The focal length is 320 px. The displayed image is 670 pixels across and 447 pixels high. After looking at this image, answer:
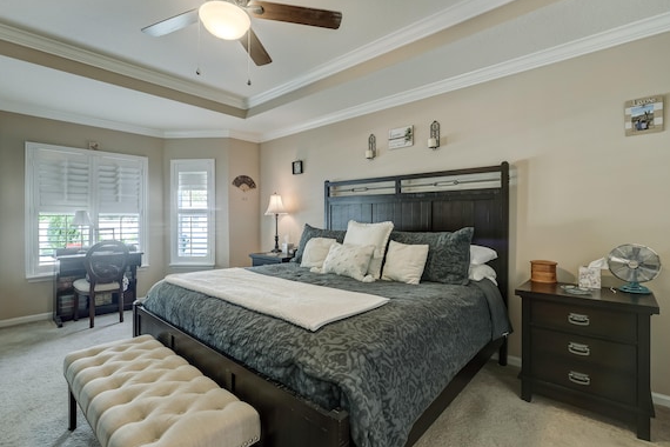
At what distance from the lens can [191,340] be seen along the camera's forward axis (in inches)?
75.5

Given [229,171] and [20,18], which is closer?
[20,18]

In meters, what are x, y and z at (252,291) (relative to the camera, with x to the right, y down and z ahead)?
(-0.54, 0.44, 2.09)

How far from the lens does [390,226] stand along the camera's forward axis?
300 cm

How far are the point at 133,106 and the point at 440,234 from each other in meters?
3.73

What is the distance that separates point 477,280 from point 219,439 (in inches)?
82.8

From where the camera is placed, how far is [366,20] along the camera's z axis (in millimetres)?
2539

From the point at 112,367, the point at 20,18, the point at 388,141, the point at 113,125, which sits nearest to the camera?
the point at 112,367

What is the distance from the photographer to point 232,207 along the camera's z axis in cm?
491

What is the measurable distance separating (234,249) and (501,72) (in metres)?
4.01

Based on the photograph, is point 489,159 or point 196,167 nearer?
point 489,159

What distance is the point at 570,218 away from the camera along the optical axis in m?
2.56

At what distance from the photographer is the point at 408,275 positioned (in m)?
2.55

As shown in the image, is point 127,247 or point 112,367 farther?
point 127,247

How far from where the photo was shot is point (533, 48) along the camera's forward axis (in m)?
2.59

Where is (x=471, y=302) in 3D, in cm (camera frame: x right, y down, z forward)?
(93, 54, 222)

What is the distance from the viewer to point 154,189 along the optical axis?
480 cm

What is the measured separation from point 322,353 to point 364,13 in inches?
94.9

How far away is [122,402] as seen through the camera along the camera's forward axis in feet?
4.57

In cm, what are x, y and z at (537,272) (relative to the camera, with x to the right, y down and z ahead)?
(152, 37, 245)

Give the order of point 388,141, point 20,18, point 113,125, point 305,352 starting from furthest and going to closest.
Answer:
point 113,125 > point 388,141 > point 20,18 > point 305,352

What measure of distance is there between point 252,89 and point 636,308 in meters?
3.94

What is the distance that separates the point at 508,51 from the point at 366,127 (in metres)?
1.61
